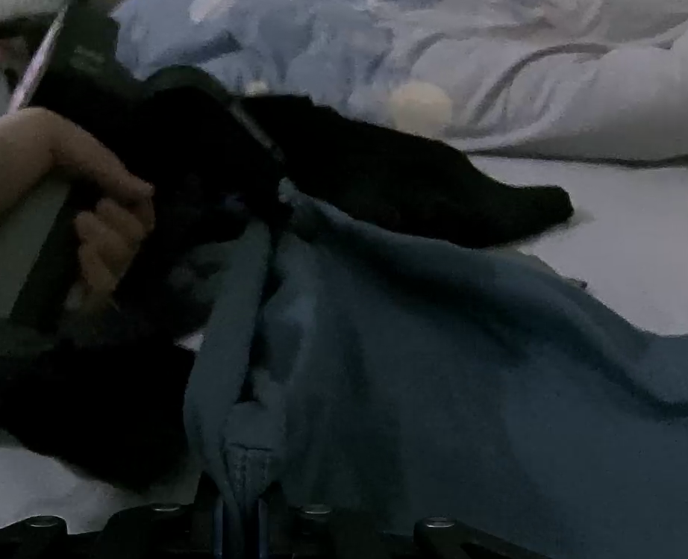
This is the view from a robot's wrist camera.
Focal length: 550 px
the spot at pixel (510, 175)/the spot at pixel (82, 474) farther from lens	the spot at pixel (510, 175)
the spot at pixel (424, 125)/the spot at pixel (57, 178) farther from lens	the spot at pixel (424, 125)
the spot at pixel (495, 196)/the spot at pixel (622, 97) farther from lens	the spot at pixel (622, 97)
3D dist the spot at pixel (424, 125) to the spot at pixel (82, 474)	57.7 cm
